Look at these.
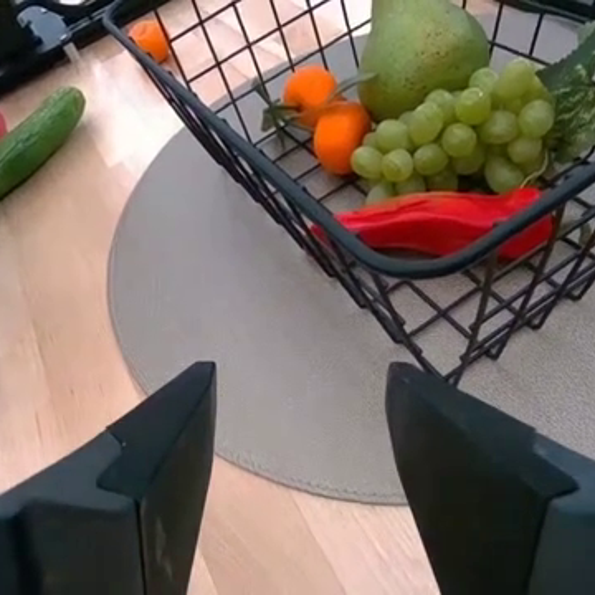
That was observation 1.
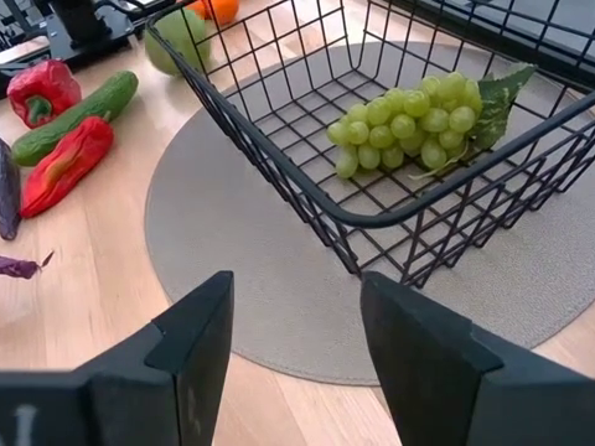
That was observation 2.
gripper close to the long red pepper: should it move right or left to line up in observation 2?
Left.
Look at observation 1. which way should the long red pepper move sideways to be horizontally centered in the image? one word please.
Left.
